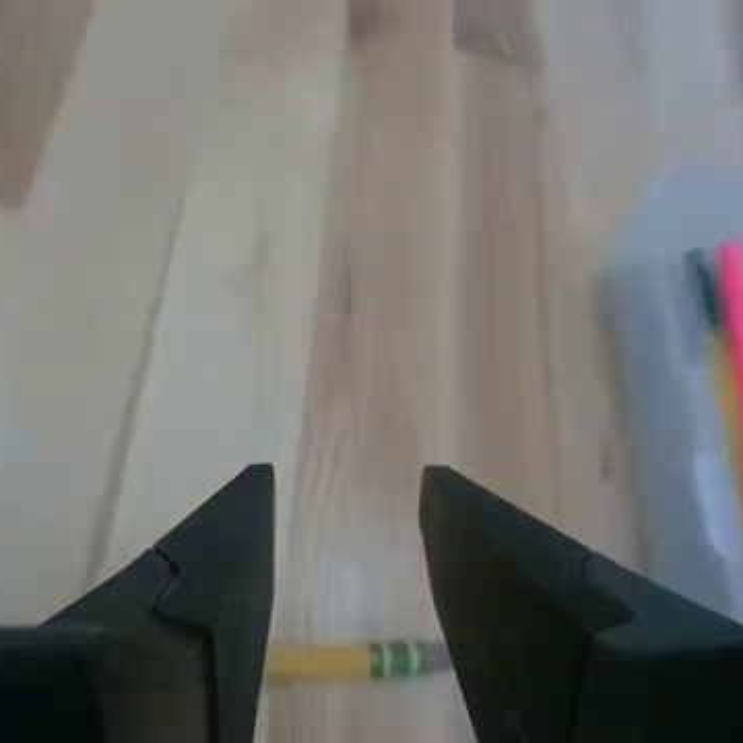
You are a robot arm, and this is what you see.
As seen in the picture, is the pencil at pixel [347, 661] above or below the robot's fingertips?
The pencil at pixel [347, 661] appears below the robot's fingertips in the picture.

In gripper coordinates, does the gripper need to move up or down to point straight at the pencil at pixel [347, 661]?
You'd move down.

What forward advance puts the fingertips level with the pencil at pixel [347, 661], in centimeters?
2.9cm in the pointing direction.

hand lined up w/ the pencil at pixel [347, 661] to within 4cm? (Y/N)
N

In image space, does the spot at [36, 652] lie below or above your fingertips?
In the picture, the spot at [36, 652] is below the fingertips.

